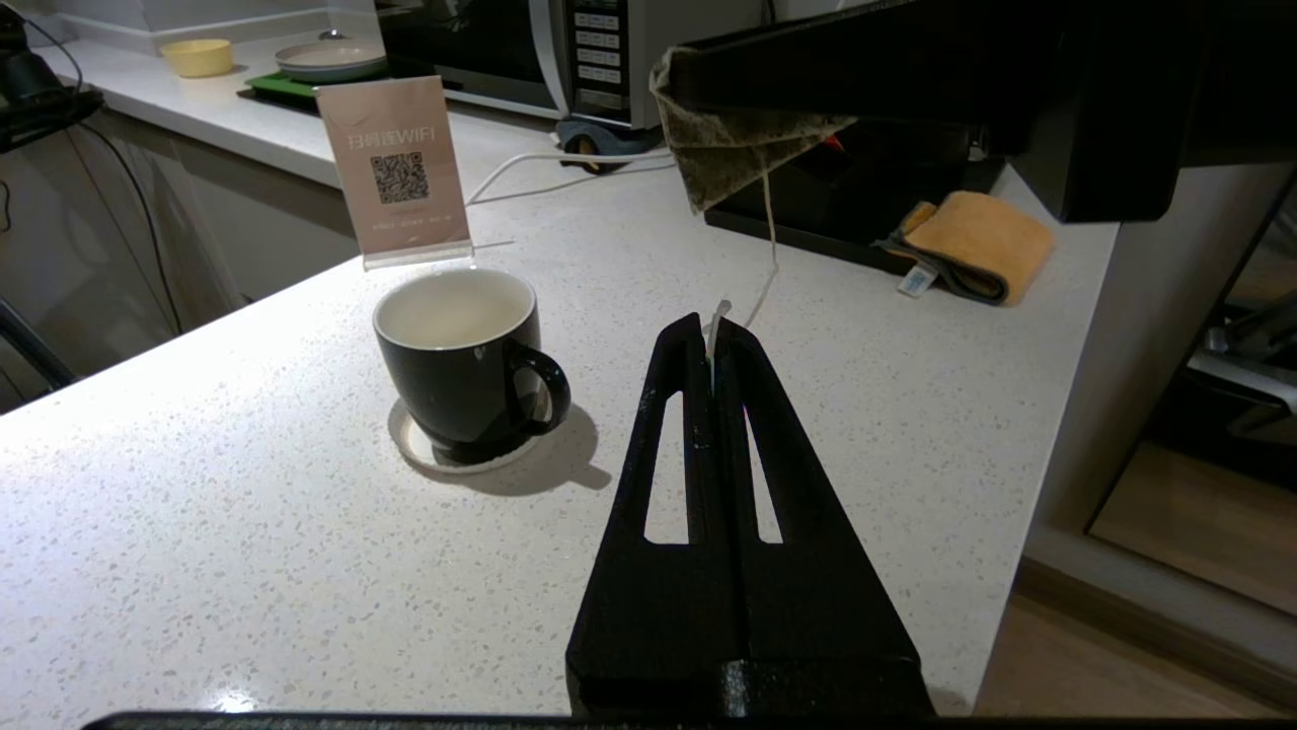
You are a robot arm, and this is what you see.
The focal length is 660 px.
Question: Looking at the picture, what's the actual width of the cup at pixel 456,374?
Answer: That'd be about 84 mm.

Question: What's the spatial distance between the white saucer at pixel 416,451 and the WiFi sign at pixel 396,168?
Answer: Estimated: 288 mm.

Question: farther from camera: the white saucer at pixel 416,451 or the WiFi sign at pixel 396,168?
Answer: The WiFi sign is the farther one.

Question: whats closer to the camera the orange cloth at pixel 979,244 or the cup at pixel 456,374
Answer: The cup is the nearer one.

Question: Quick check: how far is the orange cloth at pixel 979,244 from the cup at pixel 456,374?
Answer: It's about 463 mm.

